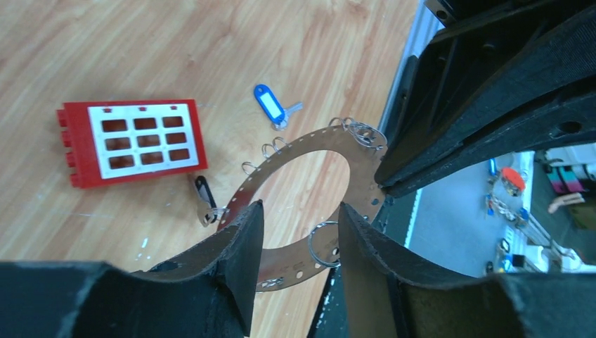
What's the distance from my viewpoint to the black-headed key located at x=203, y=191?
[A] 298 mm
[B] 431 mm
A
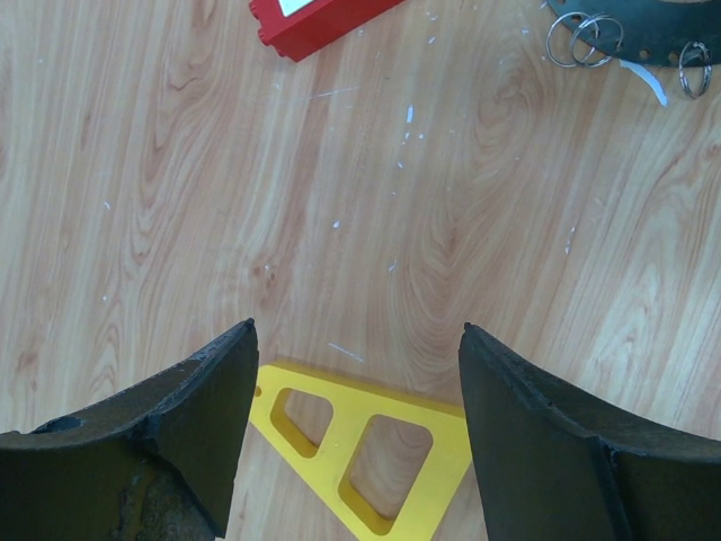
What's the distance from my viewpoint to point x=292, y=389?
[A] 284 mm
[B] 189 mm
A
